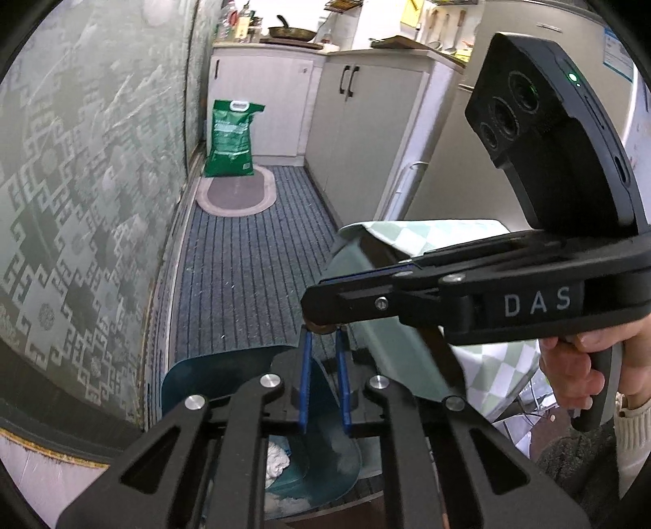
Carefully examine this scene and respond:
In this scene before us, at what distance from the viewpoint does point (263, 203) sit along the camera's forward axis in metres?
1.068

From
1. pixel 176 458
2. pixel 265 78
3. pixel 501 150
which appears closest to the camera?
pixel 176 458

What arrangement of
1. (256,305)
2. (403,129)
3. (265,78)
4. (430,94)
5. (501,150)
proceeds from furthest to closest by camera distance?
(265,78), (256,305), (403,129), (430,94), (501,150)

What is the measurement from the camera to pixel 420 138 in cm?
54.3

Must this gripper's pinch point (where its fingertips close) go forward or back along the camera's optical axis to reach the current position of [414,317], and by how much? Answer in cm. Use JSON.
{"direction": "back", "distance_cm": 5.7}

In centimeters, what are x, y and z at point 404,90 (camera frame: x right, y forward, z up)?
(21.0, 49.8, 46.2)

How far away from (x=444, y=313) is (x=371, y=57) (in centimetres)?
91.1

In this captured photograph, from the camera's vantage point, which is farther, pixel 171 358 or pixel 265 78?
pixel 265 78

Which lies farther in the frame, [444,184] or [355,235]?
[444,184]

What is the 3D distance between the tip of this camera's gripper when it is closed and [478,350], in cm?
13.1

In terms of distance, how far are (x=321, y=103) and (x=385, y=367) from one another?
49.73 inches

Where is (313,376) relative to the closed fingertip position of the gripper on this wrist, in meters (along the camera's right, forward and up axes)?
(-0.014, 0.203, -0.116)

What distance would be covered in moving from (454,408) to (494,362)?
5.68 inches

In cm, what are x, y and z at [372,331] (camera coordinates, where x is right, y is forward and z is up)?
(5.1, 25.3, -6.4)

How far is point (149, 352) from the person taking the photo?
1.322 feet

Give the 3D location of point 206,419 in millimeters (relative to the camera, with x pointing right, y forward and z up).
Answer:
(-36, 60, -46)

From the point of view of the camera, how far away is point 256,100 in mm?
1051

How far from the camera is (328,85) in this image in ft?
3.136

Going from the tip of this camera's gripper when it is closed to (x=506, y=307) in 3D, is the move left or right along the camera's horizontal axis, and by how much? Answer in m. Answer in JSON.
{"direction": "right", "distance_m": 0.045}

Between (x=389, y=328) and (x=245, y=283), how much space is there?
0.591 meters

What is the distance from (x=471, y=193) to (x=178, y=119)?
868mm

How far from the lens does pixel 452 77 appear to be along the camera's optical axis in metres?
0.413

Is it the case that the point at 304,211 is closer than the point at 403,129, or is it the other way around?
the point at 403,129

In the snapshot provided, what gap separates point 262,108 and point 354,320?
53.47 inches

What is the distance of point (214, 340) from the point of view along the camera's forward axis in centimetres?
58.6

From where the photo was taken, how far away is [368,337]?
257mm

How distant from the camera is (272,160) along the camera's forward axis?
1.350 m
